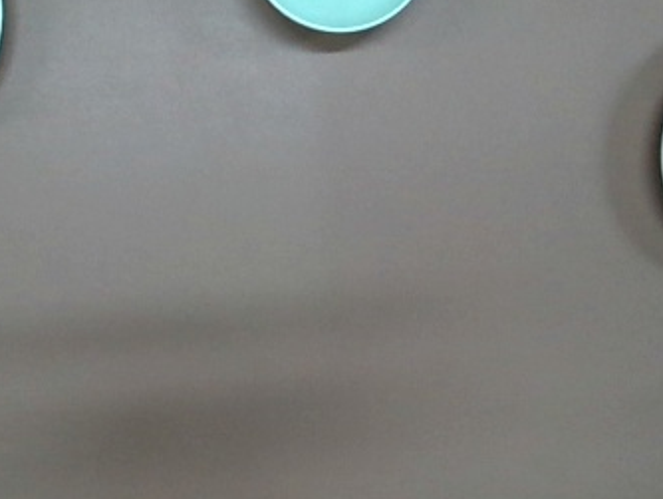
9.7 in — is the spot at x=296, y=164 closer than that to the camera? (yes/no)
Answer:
No
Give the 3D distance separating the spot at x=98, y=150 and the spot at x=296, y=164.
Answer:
Around 6.0 in
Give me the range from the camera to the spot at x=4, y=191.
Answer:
Around 22.0 in
